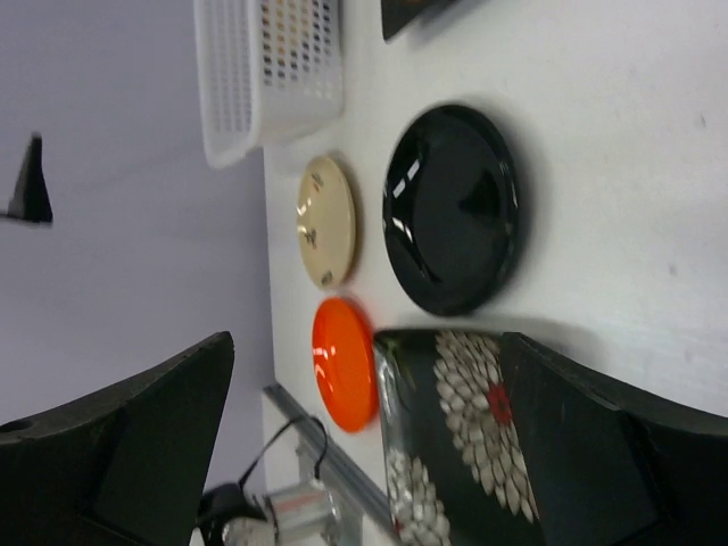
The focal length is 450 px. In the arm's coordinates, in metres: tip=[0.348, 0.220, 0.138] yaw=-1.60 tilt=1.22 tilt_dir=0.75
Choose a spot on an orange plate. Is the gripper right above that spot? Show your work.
Orange plate: at (342, 332)
Where the gripper would land: (633, 305)
Gap right in the picture ≈ -0.316 m
Gap up in the picture ≈ -0.079 m
Picture right, in the arm's axes = (cos(yaw), sin(yaw)) = (cos(-1.60), sin(-1.60)) = (-0.029, -1.000)
Picture up, in the arm's axes = (-sin(yaw), cos(yaw)) = (1.000, -0.029)
Move = gap right · picture right + gap up · picture up = -0.316 · (-0.029, -1.000) + (-0.079) · (1.000, -0.029) = (-0.070, 0.318) m
New position = tip + move = (0.348, 0.220) + (-0.070, 0.318) = (0.278, 0.538) m
Distance to move = √((-0.070)² + 0.318²) = 0.326 m
Lined up (within 0.02 m)? 0.326 ≥ 0.02, so no
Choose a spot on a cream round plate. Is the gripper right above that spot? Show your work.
Cream round plate: at (327, 222)
Where the gripper would land: (633, 305)
Gap right in the picture ≈ -0.354 m
Gap up in the picture ≈ 0.043 m
Picture right, in the arm's axes = (cos(yaw), sin(yaw)) = (cos(-1.60), sin(-1.60)) = (-0.029, -1.000)
Picture up, in the arm's axes = (-sin(yaw), cos(yaw)) = (1.000, -0.029)
Move = gap right · picture right + gap up · picture up = -0.354 · (-0.029, -1.000) + 0.043 · (1.000, -0.029) = (0.053, 0.353) m
New position = tip + move = (0.348, 0.220) + (0.053, 0.353) = (0.401, 0.573) m
Distance to move = √(0.053² + 0.353²) = 0.357 m
Lined up (within 0.02 m)? 0.357 ≥ 0.02, so no
